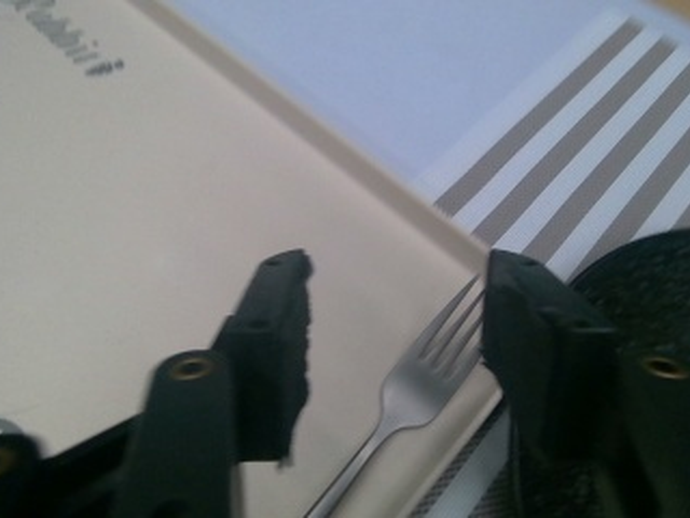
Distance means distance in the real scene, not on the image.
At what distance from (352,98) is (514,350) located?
197 mm

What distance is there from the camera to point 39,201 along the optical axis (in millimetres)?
214

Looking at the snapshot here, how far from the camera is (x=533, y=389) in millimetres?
78

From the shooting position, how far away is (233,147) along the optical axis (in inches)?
9.07

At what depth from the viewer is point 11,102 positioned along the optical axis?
0.786ft

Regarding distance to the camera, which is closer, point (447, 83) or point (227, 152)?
point (227, 152)

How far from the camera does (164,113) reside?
0.784ft

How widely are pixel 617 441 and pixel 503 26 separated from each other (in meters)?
0.279

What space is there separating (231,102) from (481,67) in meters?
0.141

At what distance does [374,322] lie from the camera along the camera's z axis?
0.192 meters

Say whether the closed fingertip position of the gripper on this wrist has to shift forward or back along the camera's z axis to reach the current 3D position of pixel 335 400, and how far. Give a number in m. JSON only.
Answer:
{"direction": "forward", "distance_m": 0.066}

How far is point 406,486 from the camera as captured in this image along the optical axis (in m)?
0.166

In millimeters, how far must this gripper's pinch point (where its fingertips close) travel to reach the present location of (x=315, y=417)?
85

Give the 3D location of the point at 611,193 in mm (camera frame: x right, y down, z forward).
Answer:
(132, -33, 228)

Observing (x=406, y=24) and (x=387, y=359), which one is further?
(x=406, y=24)

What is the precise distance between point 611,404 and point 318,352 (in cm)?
12.9

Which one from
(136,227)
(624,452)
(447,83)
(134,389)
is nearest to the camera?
(624,452)

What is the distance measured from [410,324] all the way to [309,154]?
9.7 centimetres

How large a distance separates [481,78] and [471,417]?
185 millimetres

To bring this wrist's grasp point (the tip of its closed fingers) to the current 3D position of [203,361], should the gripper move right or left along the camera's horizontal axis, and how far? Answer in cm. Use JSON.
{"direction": "left", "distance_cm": 3.2}

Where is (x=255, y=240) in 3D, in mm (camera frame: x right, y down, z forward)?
(-39, -8, 208)

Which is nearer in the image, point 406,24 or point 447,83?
point 447,83

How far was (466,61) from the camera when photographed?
267 millimetres

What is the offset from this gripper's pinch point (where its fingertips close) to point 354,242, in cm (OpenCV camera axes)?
(-0.7, -1.4, 9.6)

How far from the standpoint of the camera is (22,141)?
22.9cm

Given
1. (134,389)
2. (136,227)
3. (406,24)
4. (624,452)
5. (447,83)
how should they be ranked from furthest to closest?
(406,24) → (447,83) → (136,227) → (134,389) → (624,452)

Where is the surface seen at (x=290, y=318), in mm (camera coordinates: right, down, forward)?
(-10, 10, 83)
